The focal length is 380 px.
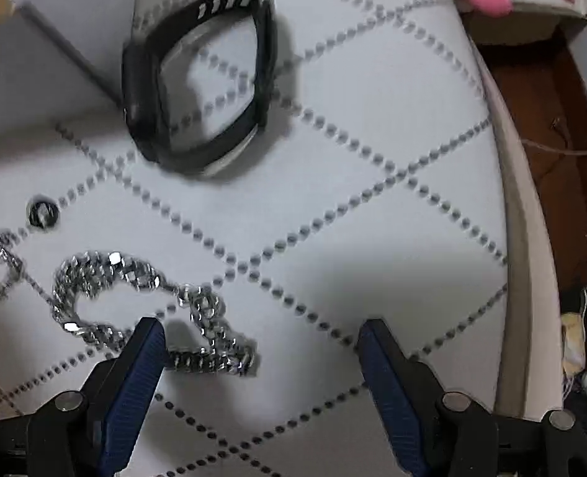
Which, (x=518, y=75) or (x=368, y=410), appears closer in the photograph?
(x=368, y=410)

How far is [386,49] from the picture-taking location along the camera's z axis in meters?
0.133

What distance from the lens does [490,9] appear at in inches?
13.94

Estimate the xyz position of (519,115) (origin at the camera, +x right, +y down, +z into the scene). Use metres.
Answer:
(0.413, -0.215, 0.579)

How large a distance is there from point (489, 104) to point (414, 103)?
0.042 meters

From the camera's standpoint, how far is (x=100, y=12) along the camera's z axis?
0.105 meters

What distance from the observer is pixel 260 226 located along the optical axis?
129mm

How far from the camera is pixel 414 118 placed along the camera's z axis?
131mm

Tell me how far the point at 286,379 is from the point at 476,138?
11.3 centimetres

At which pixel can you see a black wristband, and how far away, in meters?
[201, 85], 0.133 meters

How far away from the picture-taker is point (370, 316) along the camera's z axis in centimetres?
12.6

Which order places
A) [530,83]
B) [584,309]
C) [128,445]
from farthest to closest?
[530,83] > [584,309] > [128,445]

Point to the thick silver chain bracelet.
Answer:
(139,302)

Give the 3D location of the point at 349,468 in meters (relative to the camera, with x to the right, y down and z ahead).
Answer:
(0.022, 0.085, 0.122)

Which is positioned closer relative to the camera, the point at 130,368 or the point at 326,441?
the point at 130,368

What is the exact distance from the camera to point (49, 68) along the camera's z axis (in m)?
0.094

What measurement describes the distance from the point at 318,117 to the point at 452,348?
9.6 cm

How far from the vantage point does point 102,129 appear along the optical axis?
0.132 meters

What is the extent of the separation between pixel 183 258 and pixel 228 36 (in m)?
0.088
